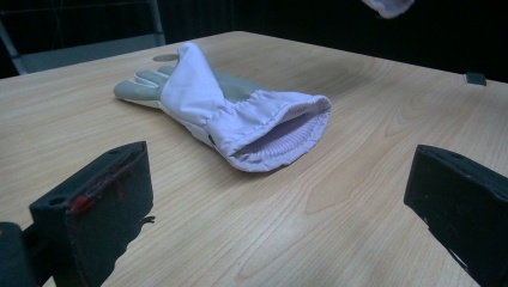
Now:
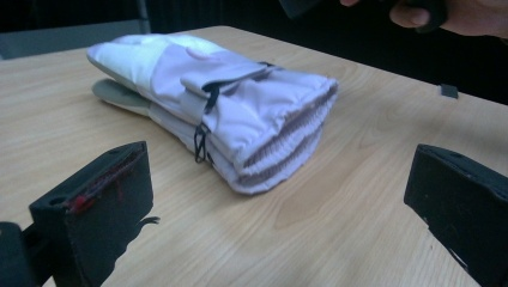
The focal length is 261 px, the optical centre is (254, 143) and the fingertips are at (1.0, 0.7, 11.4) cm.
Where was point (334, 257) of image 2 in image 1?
[362, 250]
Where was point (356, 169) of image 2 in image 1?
[384, 155]
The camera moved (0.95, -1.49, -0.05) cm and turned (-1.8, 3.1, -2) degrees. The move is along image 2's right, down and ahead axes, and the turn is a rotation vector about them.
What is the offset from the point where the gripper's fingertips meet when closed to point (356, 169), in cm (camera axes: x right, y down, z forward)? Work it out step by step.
Match in image 1: (384, 155)
Lens distortion: small
Corrected for the turn = (384, 155) rotated by (1.8, -3.1, 2) degrees = (366, 151)
Shift in y = 151 − 169 = -18 px
Pixels from centre = 151 − 143 = 8 px
Depth = (focal length × move down − pixels from centre × move ahead) / shift = (261 × (-1.49) − 8 × (-0.05)) / (-18) = (-388.89 − (-0.4)) / (-18) = -388.49 / (-18) = 21.6 cm
Right of the camera = (x − centre x) × depth / focal length = (356 − 254) × 21.6 / 261 = 8.4 cm
Down from the camera = (y − centre y) × depth / focal length = (169 − 143) × 21.6 / 261 = 2.2 cm
Offset = (right, down, depth) − fingertips = (8.4, 2.2, 21.6) − (1.0, 0.7, 11.4) = (7.4, 1.5, 10.2) cm
Between the fingers? no
